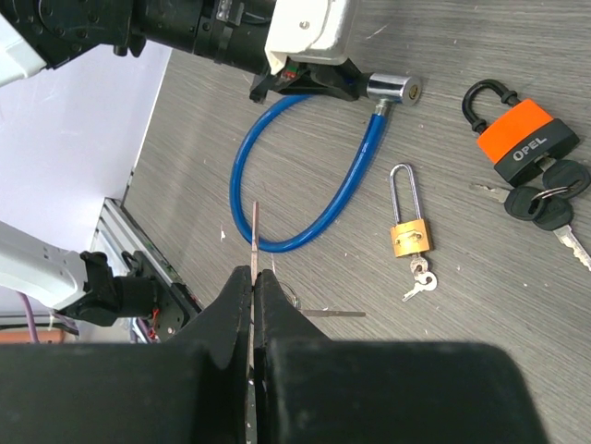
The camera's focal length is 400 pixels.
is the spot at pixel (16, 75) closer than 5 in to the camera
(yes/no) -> No.
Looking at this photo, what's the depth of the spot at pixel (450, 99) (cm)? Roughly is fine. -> It's 33 cm away.
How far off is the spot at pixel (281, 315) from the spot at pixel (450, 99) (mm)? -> It comes to 298 mm.
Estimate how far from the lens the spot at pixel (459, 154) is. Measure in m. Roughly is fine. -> It's about 0.32 m away.
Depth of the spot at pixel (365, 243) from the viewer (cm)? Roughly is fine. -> Looks like 37 cm.
